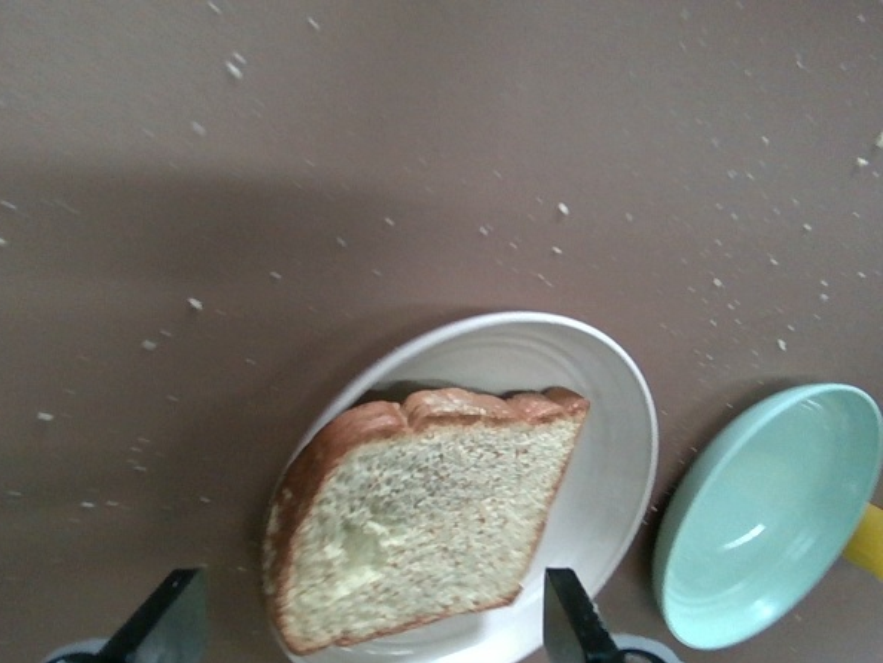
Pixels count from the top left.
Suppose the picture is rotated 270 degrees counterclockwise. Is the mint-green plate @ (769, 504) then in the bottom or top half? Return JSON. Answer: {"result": "bottom"}
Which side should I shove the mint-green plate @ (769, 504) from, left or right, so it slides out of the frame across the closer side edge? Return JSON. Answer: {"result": "left"}
